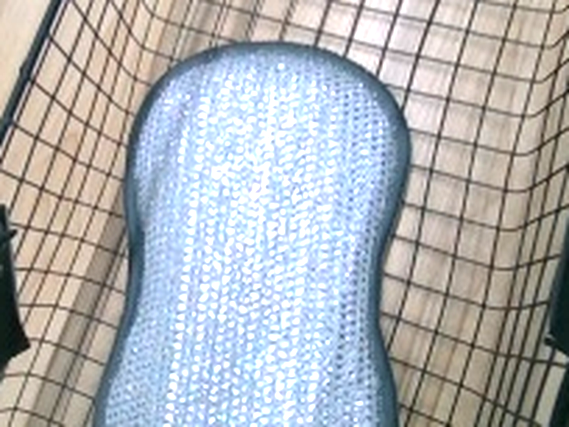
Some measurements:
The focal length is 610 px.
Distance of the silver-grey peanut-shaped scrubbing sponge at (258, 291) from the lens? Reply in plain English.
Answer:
Measured from the camera, the silver-grey peanut-shaped scrubbing sponge at (258, 291) is 0.195 meters away.
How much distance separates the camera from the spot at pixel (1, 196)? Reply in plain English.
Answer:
The camera's distance to the spot at pixel (1, 196) comes out to 0.232 meters.
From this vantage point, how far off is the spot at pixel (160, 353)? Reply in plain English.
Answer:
As far as I can tell, the spot at pixel (160, 353) is 0.194 meters from the camera.
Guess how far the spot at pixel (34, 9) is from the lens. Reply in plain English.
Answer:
From where the picture was taken, the spot at pixel (34, 9) is about 0.242 meters away.
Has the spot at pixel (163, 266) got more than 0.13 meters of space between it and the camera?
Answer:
yes
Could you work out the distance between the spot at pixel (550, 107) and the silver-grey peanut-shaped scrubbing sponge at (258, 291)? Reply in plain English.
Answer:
As the crow flies, the spot at pixel (550, 107) to the silver-grey peanut-shaped scrubbing sponge at (258, 291) is 0.118 meters.
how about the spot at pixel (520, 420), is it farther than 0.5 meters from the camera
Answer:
no
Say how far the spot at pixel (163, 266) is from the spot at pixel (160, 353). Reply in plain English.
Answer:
Straight-line distance, the spot at pixel (163, 266) to the spot at pixel (160, 353): 0.028 meters.
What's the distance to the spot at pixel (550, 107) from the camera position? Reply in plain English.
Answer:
Relative to the camera, the spot at pixel (550, 107) sits at a depth of 0.216 meters.
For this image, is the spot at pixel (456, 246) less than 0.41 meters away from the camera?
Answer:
yes
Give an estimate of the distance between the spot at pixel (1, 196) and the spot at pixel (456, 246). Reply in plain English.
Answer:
The estimated distance from the spot at pixel (456, 246) to the spot at pixel (1, 196) is 0.173 meters.
